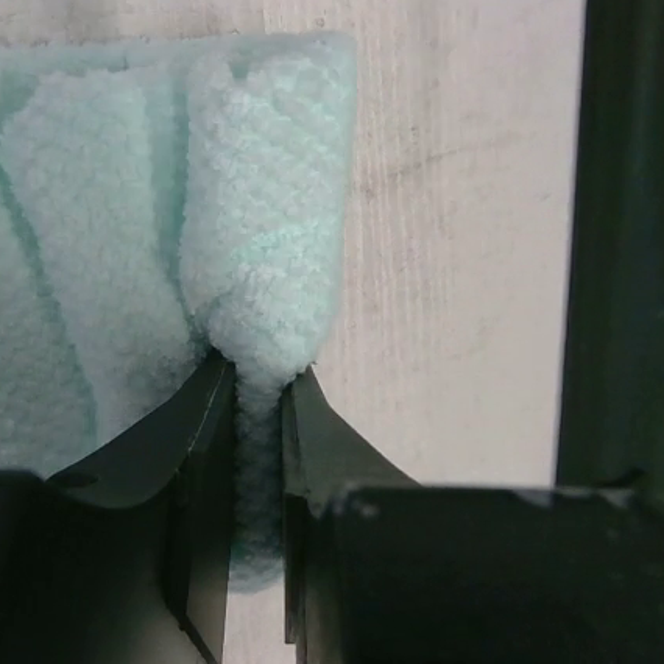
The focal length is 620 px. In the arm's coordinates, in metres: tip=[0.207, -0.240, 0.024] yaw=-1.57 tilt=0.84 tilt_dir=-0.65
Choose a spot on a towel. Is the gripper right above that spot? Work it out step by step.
Towel: at (27, 231)
Where the gripper would land: (227, 349)
Offset right in the image: about -0.048 m
Offset up in the image: about 0.036 m
Image right, in the arm's axes = (cos(yaw), sin(yaw)) = (cos(-1.57), sin(-1.57)) = (0.001, -1.000)
Image up, in the arm's axes = (-sin(yaw), cos(yaw)) = (1.000, 0.001)
Move = offset right * image right + offset up * image up = -0.048 * (0.001, -1.000) + 0.036 * (1.000, 0.001) = (0.036, 0.048) m
Goal = tip + move = (0.207, -0.240) + (0.036, 0.048) = (0.243, -0.192) m
Length of the move = sqrt(0.036^2 + 0.048^2) = 0.060 m
Lined up (within 0.02 m)? 0.060 >= 0.02, so no
